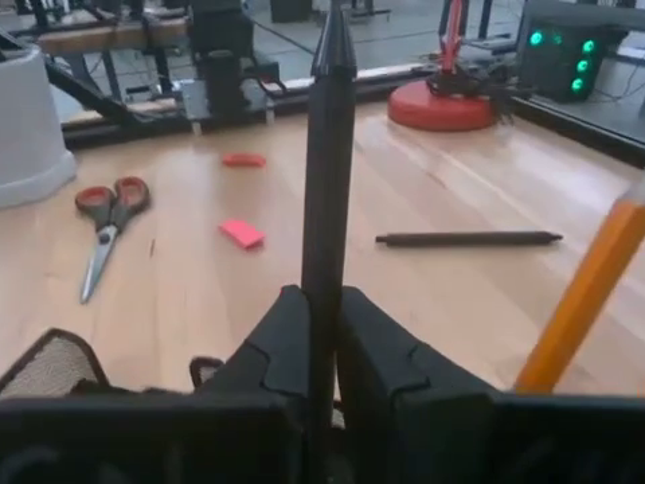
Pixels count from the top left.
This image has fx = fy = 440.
Tell me the depth offset from the point at (203, 447) to the point at (503, 148). [m] Digits only.
=> 0.485
Of the point at (212, 308) and the point at (194, 235), is the latter farther from the camera? Return a boolean.
=> True
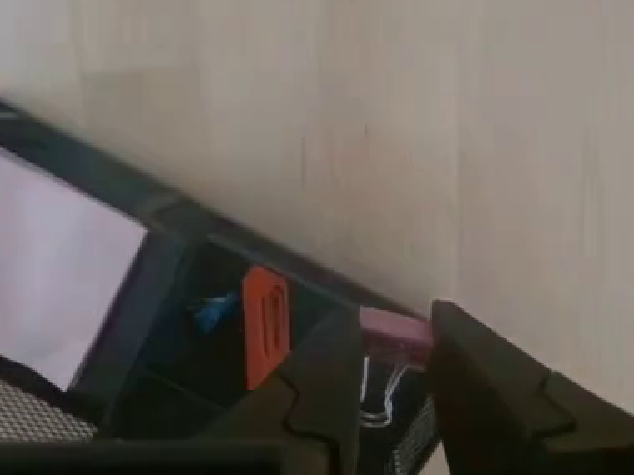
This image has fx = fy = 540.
Tell me the depth offset from the point at (294, 399) to the point at (589, 355). [m] Digits only.
=> 0.152
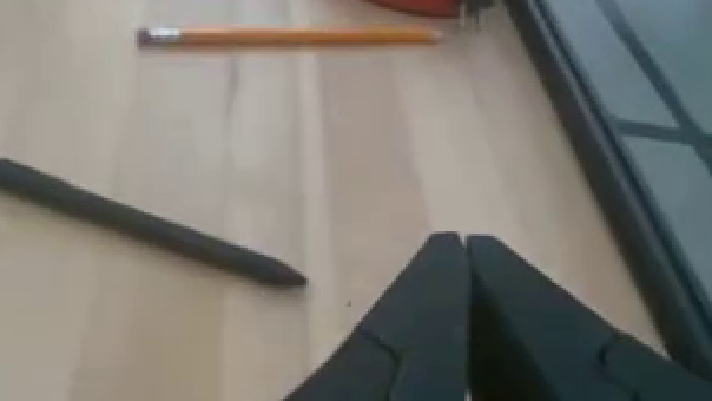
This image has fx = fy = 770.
Tell me the depth offset from the point at (109, 225) to the point at (78, 60). [m] Digits only.
=> 0.067
